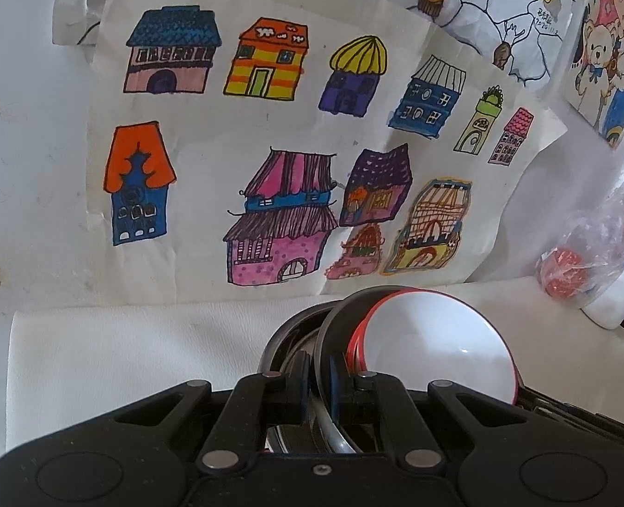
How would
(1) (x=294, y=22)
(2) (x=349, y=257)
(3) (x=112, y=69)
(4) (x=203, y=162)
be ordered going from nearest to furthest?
1. (3) (x=112, y=69)
2. (1) (x=294, y=22)
3. (4) (x=203, y=162)
4. (2) (x=349, y=257)

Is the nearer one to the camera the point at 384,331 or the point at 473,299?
the point at 384,331

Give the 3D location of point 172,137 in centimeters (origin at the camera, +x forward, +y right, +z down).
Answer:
(17.4, -7.7, -6.6)

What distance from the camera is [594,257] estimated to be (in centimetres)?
35.1

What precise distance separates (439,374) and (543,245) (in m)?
0.37

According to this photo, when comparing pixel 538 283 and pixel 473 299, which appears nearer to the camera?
pixel 473 299

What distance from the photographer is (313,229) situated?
0.25 m

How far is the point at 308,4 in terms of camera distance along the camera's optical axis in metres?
0.15

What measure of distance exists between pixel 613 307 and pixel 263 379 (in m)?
0.52

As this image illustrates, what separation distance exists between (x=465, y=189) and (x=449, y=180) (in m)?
0.03

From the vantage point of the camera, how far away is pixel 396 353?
0.17 m

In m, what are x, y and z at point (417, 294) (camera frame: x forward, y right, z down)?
(0.179, 0.056, 0.021)

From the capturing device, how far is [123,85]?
0.475ft

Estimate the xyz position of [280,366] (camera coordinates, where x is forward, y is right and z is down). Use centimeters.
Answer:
(18.3, -1.7, 6.2)

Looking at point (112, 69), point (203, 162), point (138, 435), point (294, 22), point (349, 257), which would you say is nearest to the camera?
point (138, 435)

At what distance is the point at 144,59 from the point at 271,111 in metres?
0.08

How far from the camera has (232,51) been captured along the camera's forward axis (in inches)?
6.15

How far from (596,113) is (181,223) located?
0.47 meters

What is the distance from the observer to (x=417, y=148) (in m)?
0.24

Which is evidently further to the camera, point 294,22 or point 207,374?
point 207,374

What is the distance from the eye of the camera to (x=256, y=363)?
0.22 m

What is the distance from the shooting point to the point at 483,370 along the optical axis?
0.16 metres

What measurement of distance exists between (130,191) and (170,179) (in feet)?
0.08
